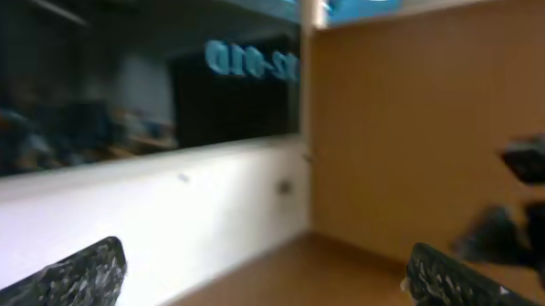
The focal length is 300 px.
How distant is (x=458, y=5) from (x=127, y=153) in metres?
0.911

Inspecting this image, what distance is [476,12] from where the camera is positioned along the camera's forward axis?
737 millimetres

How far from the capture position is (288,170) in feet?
3.604

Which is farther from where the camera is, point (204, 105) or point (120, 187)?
point (204, 105)

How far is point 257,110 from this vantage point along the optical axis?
3.282ft

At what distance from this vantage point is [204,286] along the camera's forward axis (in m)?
0.857

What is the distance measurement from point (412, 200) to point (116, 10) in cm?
96.8

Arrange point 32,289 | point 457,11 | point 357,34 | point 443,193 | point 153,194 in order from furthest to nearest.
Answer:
point 357,34 > point 443,193 > point 457,11 > point 153,194 > point 32,289

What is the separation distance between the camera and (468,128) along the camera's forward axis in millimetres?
800

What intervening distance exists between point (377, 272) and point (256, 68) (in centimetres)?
76.8

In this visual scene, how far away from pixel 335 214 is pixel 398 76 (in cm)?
55.9

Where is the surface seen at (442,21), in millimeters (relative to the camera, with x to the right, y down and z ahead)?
(459, -356, 792)

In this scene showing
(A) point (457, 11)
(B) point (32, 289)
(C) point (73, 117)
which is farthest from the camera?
(A) point (457, 11)

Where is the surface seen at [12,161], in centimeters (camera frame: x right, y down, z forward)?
(-47.7, 1.6, 53.6)

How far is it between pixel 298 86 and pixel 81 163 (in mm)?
780

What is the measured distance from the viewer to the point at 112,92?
0.659 metres

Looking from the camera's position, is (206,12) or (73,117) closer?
(73,117)

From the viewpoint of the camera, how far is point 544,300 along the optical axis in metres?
0.760

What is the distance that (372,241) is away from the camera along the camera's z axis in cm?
107.0

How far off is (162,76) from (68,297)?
0.744m

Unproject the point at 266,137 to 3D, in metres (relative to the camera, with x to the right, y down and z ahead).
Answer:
(-0.023, -0.056, 1.047)

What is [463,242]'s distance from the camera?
30.3 cm

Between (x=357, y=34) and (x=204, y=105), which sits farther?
(x=357, y=34)
